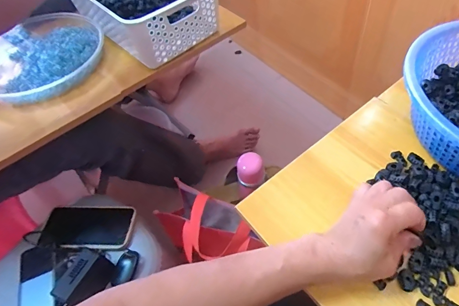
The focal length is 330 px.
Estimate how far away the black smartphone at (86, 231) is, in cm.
61.0
